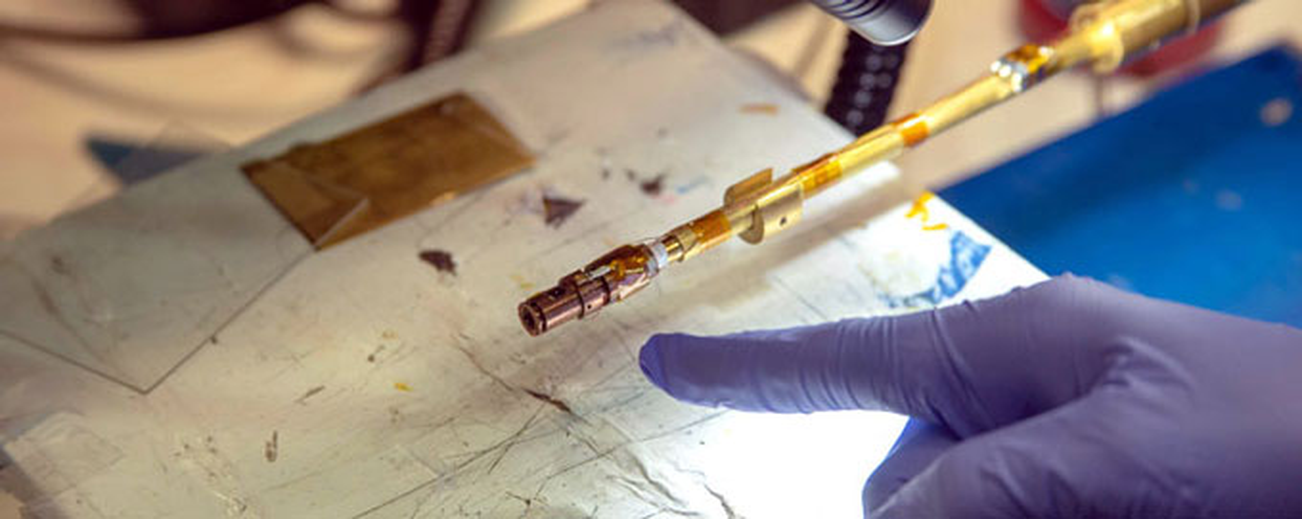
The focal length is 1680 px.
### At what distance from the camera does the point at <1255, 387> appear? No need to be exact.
33 cm

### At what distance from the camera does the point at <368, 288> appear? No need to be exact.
40 cm

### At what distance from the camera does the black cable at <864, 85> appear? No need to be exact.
47 cm

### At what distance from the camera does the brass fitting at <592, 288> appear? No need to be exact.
36 cm

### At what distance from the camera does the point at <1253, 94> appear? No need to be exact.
54 cm

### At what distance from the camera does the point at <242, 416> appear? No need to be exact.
37 cm

